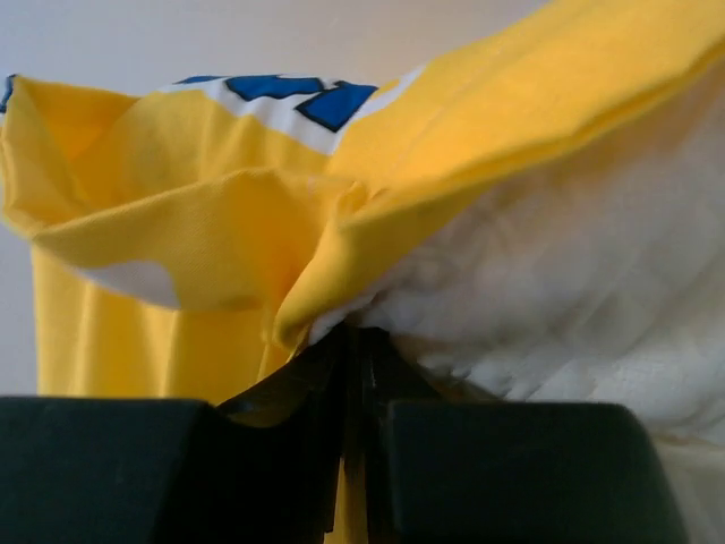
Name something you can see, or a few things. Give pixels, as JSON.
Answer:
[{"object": "quilted white pillow", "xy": [566, 283]}, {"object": "yellow hem", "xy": [329, 266]}]

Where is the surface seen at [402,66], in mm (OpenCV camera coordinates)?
(24, -159, 347)

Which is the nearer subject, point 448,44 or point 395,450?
point 395,450

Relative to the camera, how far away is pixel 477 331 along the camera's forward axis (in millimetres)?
143

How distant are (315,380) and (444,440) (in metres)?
0.061

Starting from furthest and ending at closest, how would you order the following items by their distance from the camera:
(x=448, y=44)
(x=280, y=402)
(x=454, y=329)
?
(x=448, y=44) → (x=454, y=329) → (x=280, y=402)

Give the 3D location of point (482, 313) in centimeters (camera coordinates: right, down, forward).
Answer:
(3.5, 1.4, 14.1)

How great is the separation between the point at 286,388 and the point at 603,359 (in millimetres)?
107

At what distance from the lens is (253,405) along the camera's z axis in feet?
0.248

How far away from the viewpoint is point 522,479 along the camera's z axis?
0.030 meters

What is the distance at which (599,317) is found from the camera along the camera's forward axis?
14.0 centimetres

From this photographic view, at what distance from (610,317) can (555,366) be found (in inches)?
0.90

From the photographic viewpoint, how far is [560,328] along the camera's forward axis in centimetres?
14.2

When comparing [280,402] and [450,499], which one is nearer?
[450,499]

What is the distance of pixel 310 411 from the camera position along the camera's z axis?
0.245 ft

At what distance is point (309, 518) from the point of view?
0.233 ft

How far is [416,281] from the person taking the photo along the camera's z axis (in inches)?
5.46
